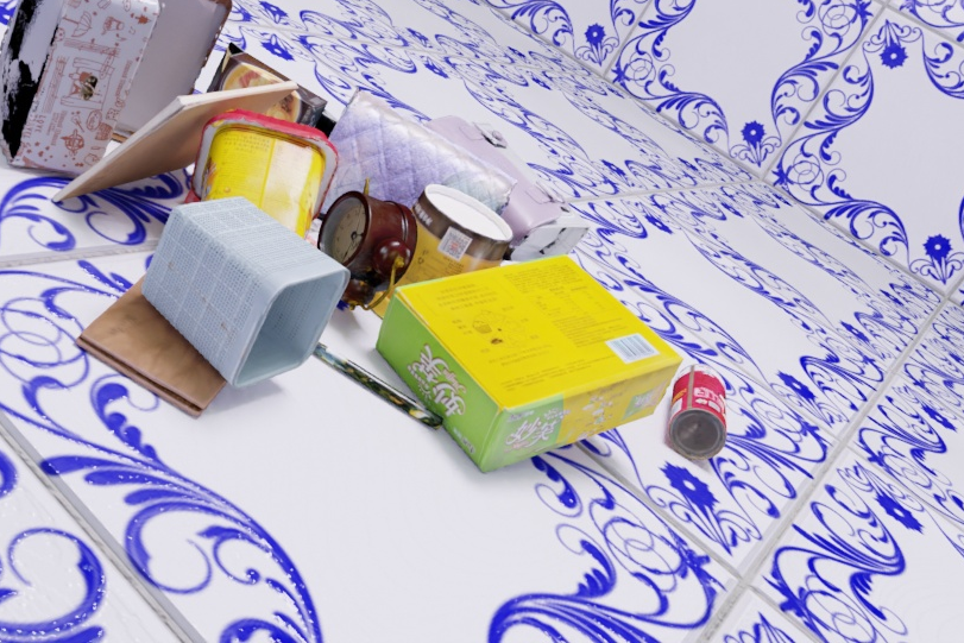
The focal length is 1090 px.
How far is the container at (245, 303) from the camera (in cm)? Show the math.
Opposite edges: (159, 239), (316, 345)
Real size: about 13.4 cm
Size in the image = sqrt((316 - 159)^2 + (345 - 239)^2) = 189 px
Distance from the camera = focal length * real size / size in the image = 1090 * 13.4 / 189 = 77.3 cm
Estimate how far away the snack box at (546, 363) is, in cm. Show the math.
Opposite edges: (376, 344), (680, 363)
Real size: about 25.7 cm
Size in the image = sqrt((680 - 376)^2 + (363 - 344)^2) = 305 px
Distance from the camera = focal length * real size / size in the image = 1090 * 25.7 / 305 = 91.8 cm
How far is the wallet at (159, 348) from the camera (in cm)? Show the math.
Opposite edges: (107, 309), (201, 415)
Real size: about 10.0 cm
Size in the image = sqrt((201 - 107)^2 + (415 - 309)^2) = 142 px
Distance from the camera = focal length * real size / size in the image = 1090 * 10.0 / 142 = 76.8 cm
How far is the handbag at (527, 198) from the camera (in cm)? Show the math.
Opposite edges: (432, 119), (566, 254)
Real size: about 22.8 cm
Size in the image = sqrt((566 - 432)^2 + (254 - 119)^2) = 190 px
Distance from the camera = focal length * real size / size in the image = 1090 * 22.8 / 190 = 130.8 cm
